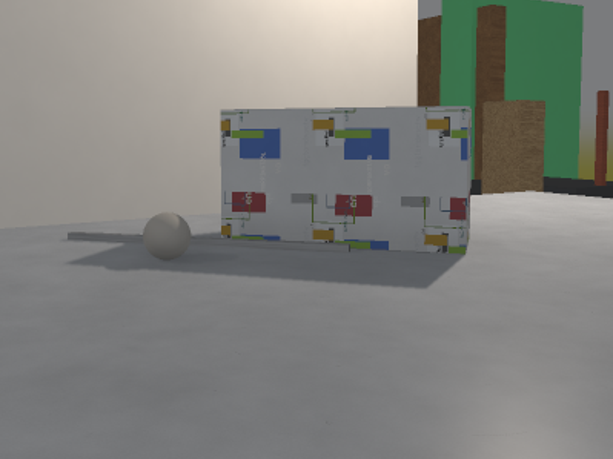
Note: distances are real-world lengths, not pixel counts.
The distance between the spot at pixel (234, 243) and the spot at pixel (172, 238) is 8.8cm.
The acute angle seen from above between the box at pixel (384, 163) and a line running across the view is 15 deg.
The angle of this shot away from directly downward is 82 deg.
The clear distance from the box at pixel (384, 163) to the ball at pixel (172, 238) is 7.5cm.
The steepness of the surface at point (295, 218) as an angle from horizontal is 90 deg.
